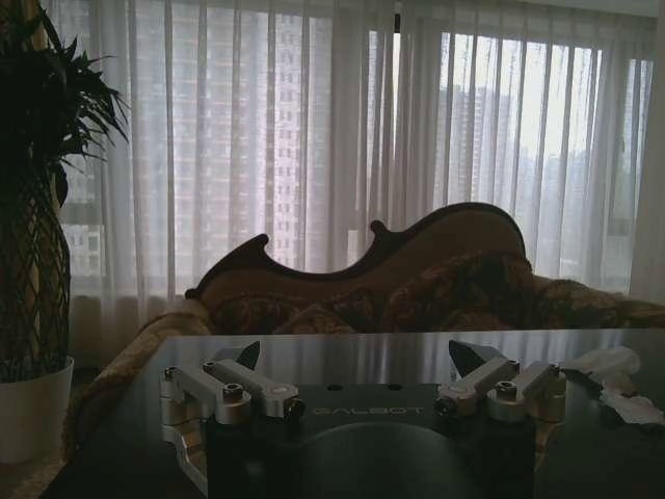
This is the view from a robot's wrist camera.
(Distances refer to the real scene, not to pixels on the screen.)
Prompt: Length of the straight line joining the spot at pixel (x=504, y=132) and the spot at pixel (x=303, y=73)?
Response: The real-world distance between the spot at pixel (x=504, y=132) and the spot at pixel (x=303, y=73) is approximately 1.36 m.

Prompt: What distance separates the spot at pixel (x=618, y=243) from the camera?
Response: In camera coordinates, the spot at pixel (x=618, y=243) has a depth of 2.92 m.

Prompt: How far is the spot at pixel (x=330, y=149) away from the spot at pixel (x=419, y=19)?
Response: The real-world distance between the spot at pixel (x=330, y=149) and the spot at pixel (x=419, y=19) is approximately 0.99 m.

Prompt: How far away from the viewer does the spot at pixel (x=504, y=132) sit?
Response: The distance from the camera to the spot at pixel (x=504, y=132) is 2.69 m.

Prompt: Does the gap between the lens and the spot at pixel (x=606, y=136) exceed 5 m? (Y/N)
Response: N

